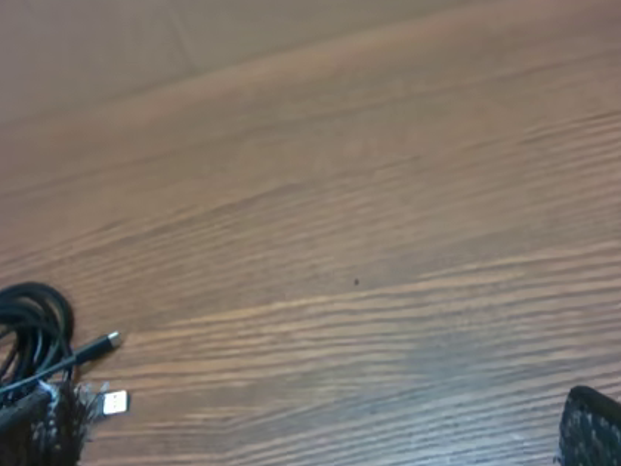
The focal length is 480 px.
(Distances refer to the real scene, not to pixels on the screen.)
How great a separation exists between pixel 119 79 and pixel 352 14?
0.299 meters

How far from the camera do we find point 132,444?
0.905 ft

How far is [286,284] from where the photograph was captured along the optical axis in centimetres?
32.6

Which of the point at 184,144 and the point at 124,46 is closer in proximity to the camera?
the point at 184,144

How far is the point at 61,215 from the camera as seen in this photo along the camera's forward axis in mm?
459

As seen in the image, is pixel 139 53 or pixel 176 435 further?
pixel 139 53

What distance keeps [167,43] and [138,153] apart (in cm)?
16.2

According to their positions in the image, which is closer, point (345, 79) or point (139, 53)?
point (345, 79)

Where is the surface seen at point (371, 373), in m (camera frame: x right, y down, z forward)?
(0.034, 0.078, 0.266)

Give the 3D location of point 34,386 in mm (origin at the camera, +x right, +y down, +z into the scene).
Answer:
(-176, 98, 311)

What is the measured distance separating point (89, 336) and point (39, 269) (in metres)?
0.108

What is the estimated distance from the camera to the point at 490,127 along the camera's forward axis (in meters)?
0.383

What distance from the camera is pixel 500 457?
219mm

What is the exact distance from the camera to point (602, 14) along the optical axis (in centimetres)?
45.6

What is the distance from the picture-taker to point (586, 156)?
334 mm

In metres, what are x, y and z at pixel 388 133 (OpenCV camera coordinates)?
(0.067, -0.085, 0.412)

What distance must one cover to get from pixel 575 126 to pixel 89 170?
45.5 cm

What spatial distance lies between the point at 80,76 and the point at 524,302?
22.70 inches

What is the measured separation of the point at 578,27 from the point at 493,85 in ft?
0.396

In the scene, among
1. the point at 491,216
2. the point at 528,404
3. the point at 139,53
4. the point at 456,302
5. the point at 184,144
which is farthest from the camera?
the point at 139,53

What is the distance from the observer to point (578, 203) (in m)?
0.307

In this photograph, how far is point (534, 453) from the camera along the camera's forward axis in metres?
0.216

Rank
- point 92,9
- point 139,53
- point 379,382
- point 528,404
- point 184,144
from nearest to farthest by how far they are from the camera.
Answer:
point 528,404, point 379,382, point 184,144, point 92,9, point 139,53
